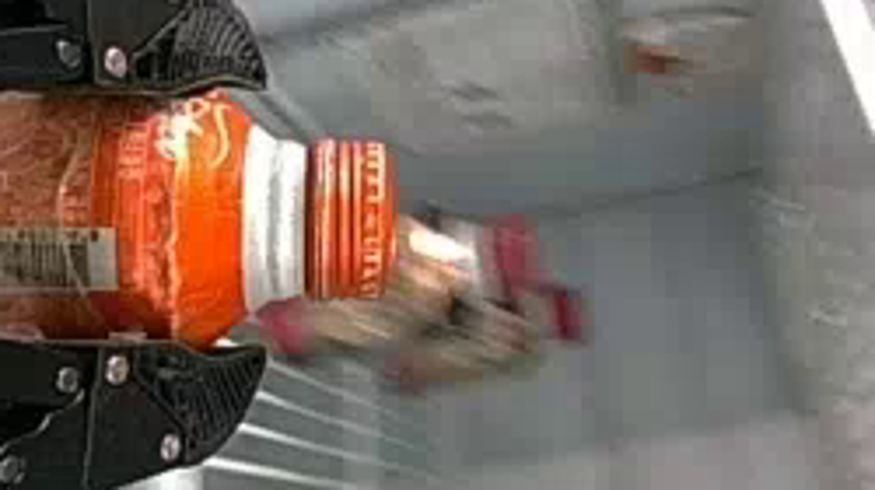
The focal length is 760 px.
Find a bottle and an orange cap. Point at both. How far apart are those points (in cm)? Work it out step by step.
Bottle: at (92, 218), depth: about 13.8 cm
Orange cap: at (355, 201), depth: about 16.3 cm
Gap across the image: about 4.3 cm
Depth gap = 16.3 - 13.8 = 2.5 cm
Total distance = sqrt(gap across the image^2 + depth gap^2) = sqrt(4.3^2 + 2.5^2) = 5.0 cm
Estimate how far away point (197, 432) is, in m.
0.15
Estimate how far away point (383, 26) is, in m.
0.41
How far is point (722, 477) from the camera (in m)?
0.53
